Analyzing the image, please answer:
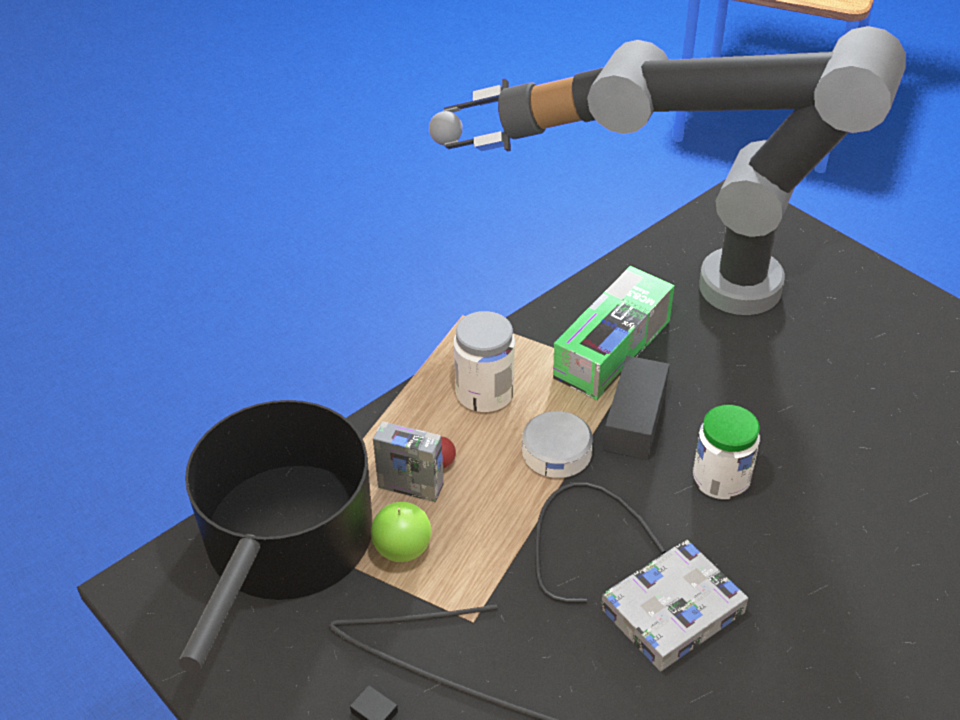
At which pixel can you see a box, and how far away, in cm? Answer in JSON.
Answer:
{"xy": [673, 604], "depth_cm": 132.2}

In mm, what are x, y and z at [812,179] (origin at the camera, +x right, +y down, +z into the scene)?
(853, -463, 3159)

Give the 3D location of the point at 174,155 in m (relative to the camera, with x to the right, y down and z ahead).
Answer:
(-0.811, -0.543, 3.270)

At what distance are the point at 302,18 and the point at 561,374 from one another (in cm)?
251.3

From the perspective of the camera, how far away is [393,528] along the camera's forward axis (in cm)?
136.2

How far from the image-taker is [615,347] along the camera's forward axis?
1.55m

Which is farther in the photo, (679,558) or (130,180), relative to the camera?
(130,180)

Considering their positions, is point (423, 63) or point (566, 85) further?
point (423, 63)

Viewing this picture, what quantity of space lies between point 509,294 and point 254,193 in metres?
0.76

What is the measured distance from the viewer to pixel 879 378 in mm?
1599

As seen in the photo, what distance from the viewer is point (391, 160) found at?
3.24m

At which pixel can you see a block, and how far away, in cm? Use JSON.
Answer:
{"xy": [373, 706], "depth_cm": 125.7}

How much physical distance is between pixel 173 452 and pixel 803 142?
4.999 ft

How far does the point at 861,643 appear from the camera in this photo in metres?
1.32

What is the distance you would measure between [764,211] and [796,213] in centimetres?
30.4

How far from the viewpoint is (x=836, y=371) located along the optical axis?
5.280 ft

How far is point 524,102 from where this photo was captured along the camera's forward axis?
5.444 ft

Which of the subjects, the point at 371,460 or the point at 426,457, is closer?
the point at 426,457

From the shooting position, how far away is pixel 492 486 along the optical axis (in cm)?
147.8
